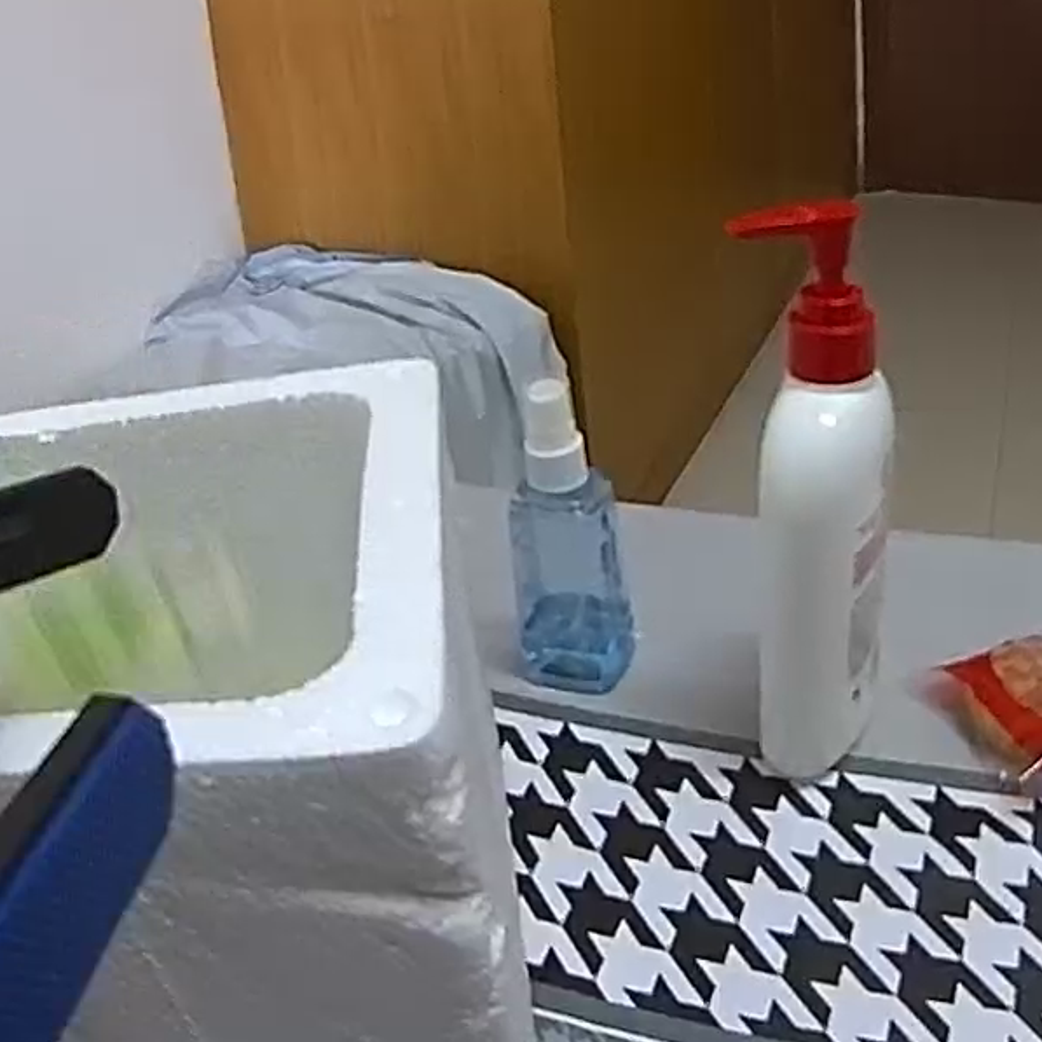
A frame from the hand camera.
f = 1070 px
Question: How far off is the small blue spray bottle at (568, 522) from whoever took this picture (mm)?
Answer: 400 millimeters

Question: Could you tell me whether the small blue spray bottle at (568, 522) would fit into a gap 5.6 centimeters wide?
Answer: Yes

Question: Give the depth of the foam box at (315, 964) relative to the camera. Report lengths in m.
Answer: 0.196 meters

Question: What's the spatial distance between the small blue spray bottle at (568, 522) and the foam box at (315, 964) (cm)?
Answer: 22.1 centimeters

